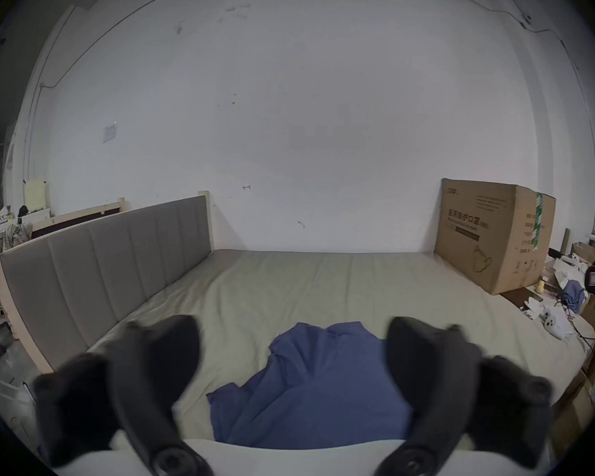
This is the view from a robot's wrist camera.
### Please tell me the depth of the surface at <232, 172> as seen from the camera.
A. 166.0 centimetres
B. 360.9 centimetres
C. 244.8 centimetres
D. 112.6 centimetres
D

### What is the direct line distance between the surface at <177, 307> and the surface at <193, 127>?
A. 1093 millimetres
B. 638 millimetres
A

